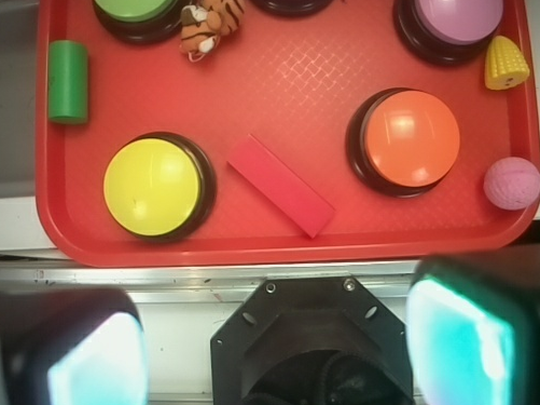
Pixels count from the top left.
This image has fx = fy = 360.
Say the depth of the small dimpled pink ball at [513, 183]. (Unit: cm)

26.0 cm

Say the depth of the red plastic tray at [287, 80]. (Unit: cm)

29.7 cm

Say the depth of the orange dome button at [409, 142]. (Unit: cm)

26.1 cm

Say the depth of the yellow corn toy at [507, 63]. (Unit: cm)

27.5 cm

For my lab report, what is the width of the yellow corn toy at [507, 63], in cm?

3.2 cm

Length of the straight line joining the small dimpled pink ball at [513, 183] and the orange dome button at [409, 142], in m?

0.086 m

